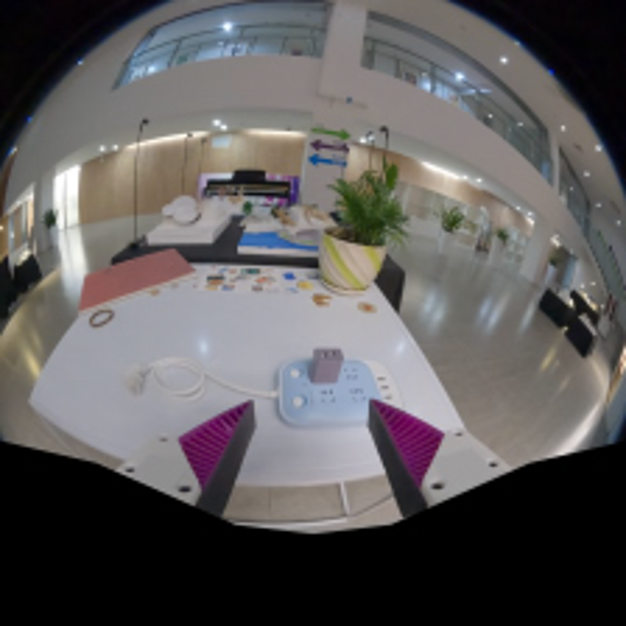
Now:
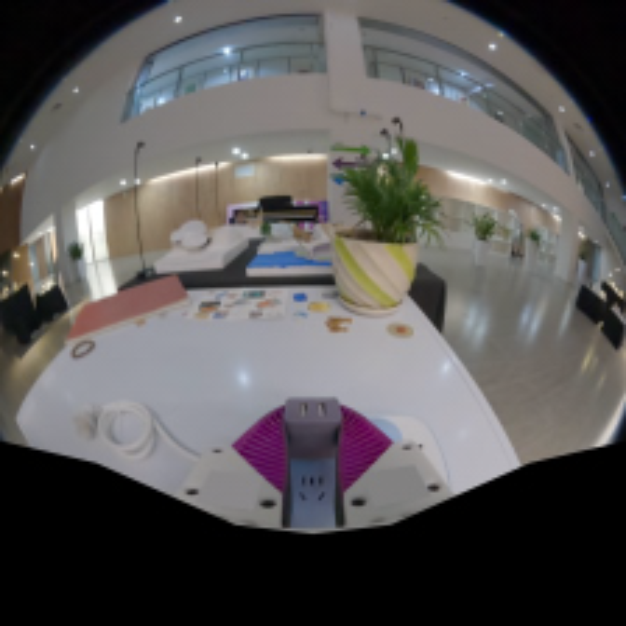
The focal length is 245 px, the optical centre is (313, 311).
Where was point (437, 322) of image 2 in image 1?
[395, 305]
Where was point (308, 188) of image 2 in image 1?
[282, 163]
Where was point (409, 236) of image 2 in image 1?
[381, 241]
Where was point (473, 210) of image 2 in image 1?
[443, 202]
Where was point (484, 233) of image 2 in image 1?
[451, 225]
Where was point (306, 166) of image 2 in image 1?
[282, 142]
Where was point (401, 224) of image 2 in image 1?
[376, 233]
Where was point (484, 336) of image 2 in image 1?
[441, 322]
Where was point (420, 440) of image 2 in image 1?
[383, 376]
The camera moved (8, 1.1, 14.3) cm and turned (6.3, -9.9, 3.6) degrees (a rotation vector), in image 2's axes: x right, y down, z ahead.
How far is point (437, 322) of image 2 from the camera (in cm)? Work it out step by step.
In image 1: (395, 305)
Lens distortion: too large to triangulate
Estimated depth ≈ 79.7 cm
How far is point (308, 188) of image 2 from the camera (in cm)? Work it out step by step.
In image 1: (282, 163)
Lens distortion: too large to triangulate
Estimated depth ≈ 499.7 cm
